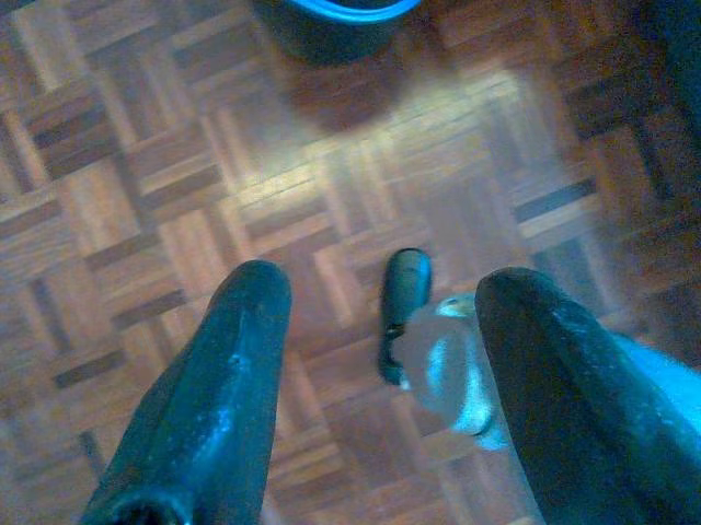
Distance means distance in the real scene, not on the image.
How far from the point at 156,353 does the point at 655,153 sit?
804mm

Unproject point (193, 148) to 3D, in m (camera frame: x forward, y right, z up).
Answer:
(0.660, -0.248, 0.176)

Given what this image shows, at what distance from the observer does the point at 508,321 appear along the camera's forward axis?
3.45 inches

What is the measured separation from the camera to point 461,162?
645mm

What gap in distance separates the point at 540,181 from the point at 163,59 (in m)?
0.592

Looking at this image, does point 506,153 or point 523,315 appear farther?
point 506,153

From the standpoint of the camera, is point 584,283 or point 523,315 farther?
point 584,283

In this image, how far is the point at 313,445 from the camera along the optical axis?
67.8cm

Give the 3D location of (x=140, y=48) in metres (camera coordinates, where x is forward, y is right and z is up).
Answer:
(0.655, -0.328, 0.327)

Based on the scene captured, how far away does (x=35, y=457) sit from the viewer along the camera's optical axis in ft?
2.268

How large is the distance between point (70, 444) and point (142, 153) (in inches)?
18.66

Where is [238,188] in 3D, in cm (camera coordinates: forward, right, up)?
(66.0, -17.9, 11.4)

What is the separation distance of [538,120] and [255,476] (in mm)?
680

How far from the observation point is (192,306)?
0.672 metres

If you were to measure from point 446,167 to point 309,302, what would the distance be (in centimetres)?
28.6

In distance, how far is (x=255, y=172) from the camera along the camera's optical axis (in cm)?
65.7

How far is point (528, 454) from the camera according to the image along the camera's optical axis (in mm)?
80

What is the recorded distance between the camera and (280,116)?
0.651 m

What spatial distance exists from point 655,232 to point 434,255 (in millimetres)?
323

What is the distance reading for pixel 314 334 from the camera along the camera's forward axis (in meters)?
0.668
